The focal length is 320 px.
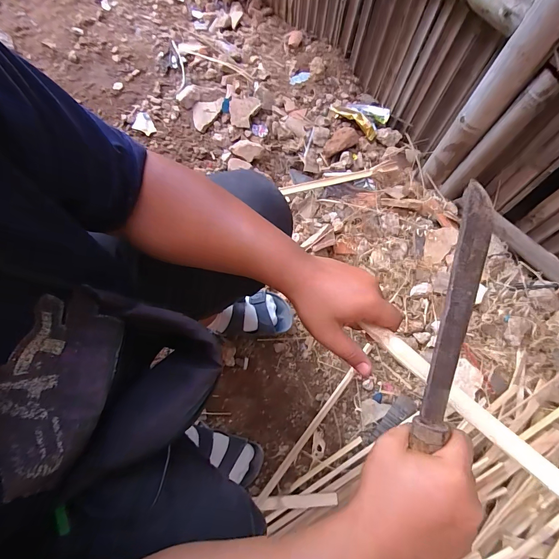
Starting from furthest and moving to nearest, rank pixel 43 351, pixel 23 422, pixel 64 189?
1. pixel 64 189
2. pixel 43 351
3. pixel 23 422

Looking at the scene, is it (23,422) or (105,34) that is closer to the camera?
(23,422)

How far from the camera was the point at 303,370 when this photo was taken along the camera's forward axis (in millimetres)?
773

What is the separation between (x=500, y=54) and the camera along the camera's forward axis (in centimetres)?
61.5

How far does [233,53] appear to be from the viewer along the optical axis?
104.7 cm

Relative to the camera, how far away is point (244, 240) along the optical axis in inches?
13.92

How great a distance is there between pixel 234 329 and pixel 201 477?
0.39 m

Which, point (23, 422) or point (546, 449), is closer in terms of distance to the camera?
point (23, 422)

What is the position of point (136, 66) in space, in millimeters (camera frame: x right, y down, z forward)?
(-479, -713, 1078)

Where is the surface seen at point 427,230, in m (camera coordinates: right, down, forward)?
(0.368, -0.122, 0.800)

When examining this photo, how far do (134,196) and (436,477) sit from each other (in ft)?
1.25

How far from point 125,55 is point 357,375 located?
4.098 feet

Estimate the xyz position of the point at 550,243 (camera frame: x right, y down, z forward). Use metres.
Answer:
(0.653, -0.086, 0.775)

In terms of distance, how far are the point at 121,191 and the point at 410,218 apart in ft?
2.36

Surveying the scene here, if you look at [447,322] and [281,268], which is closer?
[447,322]

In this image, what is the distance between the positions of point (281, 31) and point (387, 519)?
1287 millimetres

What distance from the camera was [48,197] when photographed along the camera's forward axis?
0.32 metres

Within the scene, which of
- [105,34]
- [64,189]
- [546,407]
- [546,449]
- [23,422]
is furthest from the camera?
[105,34]

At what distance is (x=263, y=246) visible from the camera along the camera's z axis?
34.6 cm

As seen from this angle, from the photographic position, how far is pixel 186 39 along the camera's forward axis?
3.635ft

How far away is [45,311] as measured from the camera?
0.27m

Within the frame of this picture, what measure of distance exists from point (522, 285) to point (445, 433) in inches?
26.54

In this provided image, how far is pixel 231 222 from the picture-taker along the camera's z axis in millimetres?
352
